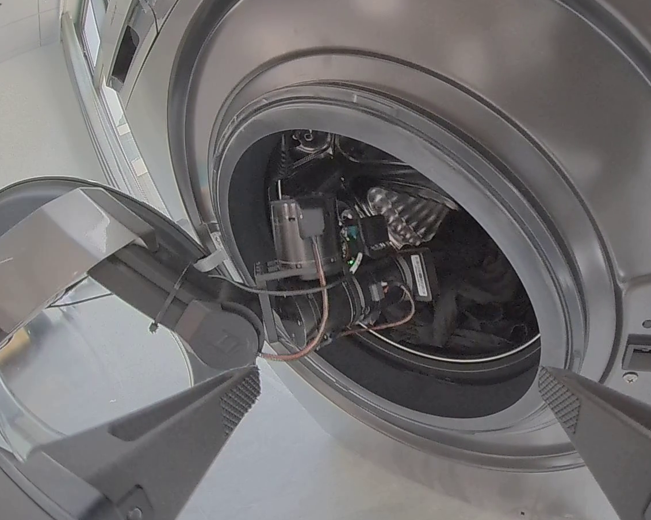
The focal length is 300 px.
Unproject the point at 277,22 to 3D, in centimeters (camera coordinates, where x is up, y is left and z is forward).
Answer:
(11.1, 2.8, 11.7)

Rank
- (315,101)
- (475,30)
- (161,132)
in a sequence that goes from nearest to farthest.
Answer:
(475,30) → (315,101) → (161,132)

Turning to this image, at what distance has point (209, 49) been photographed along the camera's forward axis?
0.159 metres

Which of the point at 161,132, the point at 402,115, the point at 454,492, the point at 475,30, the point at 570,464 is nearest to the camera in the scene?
the point at 475,30

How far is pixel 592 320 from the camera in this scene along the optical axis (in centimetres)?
10.3

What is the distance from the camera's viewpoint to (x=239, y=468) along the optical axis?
652 millimetres

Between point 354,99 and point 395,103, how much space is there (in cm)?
2.0

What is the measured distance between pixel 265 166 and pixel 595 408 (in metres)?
0.272

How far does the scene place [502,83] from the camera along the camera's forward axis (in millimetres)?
75

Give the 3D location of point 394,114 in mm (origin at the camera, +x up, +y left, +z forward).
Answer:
(59, -26, 109)

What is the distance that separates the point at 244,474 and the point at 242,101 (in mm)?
765

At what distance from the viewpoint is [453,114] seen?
0.315ft

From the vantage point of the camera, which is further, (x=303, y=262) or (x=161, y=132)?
(x=161, y=132)

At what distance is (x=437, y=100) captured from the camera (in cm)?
9.7

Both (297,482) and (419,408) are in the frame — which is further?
(297,482)

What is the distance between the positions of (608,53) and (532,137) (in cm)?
3.8

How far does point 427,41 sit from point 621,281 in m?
0.123

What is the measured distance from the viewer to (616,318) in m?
0.094

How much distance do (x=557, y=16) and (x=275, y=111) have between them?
0.139 m

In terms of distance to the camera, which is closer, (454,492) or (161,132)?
(161,132)

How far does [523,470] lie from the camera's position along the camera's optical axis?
0.221m

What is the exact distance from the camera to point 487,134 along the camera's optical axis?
0.300 ft

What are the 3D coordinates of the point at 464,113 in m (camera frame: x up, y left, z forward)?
(0.053, -0.050, 0.092)
